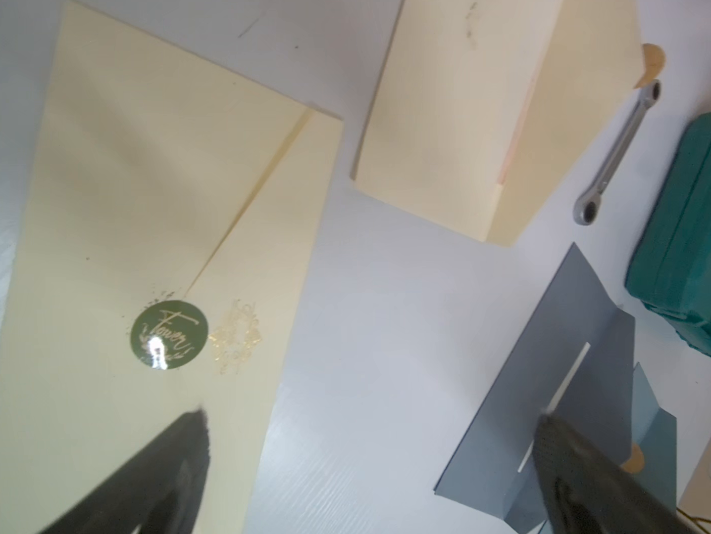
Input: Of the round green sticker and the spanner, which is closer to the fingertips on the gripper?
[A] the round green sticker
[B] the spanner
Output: A
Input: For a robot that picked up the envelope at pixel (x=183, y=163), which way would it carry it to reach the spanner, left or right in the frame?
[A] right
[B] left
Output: A
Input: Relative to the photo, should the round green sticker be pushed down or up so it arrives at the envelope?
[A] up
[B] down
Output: A
